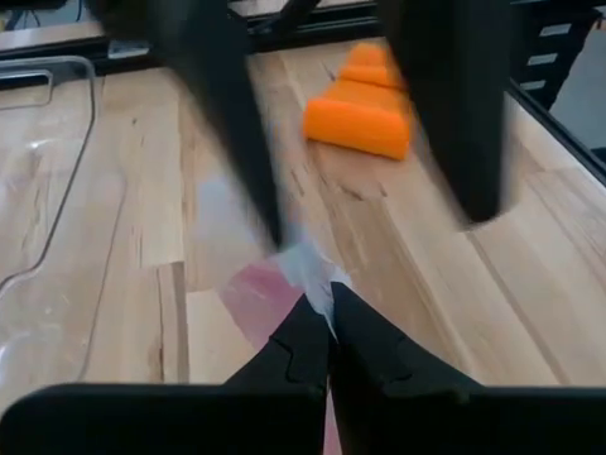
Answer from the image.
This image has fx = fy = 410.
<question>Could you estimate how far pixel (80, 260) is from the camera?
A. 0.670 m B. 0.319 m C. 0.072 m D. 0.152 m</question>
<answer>B. 0.319 m</answer>
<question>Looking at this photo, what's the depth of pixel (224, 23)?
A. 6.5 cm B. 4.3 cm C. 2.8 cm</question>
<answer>A. 6.5 cm</answer>
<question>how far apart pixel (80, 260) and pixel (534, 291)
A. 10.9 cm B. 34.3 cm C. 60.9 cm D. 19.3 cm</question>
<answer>B. 34.3 cm</answer>
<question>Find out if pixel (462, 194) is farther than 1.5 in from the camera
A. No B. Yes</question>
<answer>B. Yes</answer>
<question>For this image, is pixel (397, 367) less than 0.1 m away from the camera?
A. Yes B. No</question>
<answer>A. Yes</answer>
